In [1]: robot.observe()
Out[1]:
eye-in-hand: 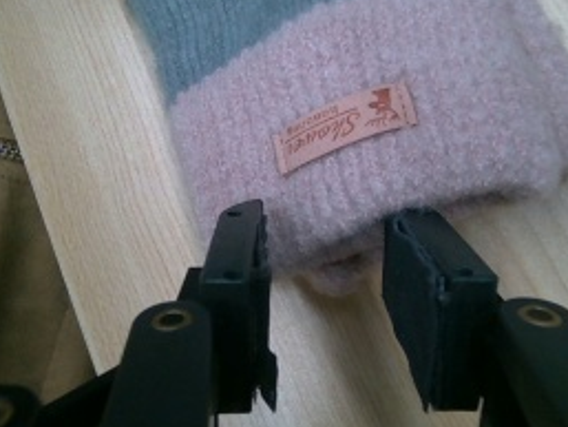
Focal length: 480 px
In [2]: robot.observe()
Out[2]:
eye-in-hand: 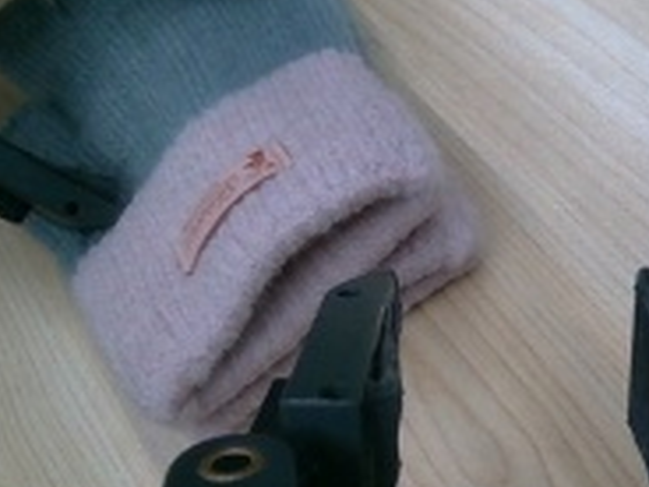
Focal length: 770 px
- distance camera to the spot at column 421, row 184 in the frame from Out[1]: 3.7 inches
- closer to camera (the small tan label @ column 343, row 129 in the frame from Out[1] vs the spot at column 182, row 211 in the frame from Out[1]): the small tan label @ column 343, row 129 in the frame from Out[1]
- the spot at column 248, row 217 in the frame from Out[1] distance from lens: 3.6 inches
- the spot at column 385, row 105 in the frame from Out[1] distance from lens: 4.4 inches
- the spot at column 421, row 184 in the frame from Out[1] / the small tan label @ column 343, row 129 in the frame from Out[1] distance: 1.1 inches
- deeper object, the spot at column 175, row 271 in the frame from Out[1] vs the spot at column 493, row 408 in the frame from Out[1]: the spot at column 175, row 271 in the frame from Out[1]
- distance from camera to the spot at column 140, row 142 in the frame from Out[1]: 5.9 inches
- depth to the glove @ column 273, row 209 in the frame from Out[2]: 6.1 inches
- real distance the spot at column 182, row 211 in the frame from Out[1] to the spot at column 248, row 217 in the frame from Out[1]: 2.2 inches
